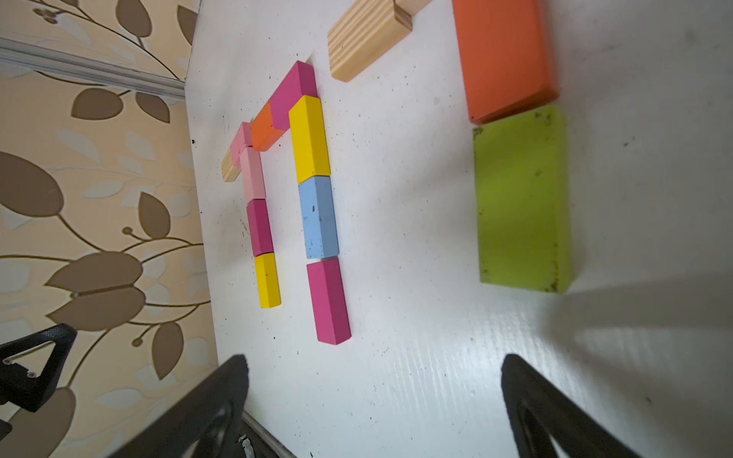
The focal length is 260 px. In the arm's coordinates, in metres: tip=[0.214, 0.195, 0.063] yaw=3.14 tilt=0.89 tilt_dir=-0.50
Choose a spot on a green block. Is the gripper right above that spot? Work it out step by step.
Green block: pixel (521, 199)
Where the gripper would land: (456, 321)
Error right in the picture: about 0.032 m
Error up in the picture: about 0.060 m
Picture right, in the arm's axes = (cos(yaw), sin(yaw)) = (cos(3.14), sin(3.14)) = (-1.000, 0.002)
Picture up, in the arm's axes = (-sin(yaw), cos(yaw)) = (-0.002, -1.000)
Move = error right * picture right + error up * picture up = 0.032 * (-1.000, 0.002) + 0.060 * (-0.002, -1.000) = (-0.032, -0.060) m
Goal = tip + move = (0.214, 0.195) + (-0.032, -0.060) = (0.182, 0.135) m
Distance to move = sqrt((-0.032)^2 + (-0.060)^2) = 0.068 m
Lined up (within 0.02 m)? 0.068 >= 0.02, so no
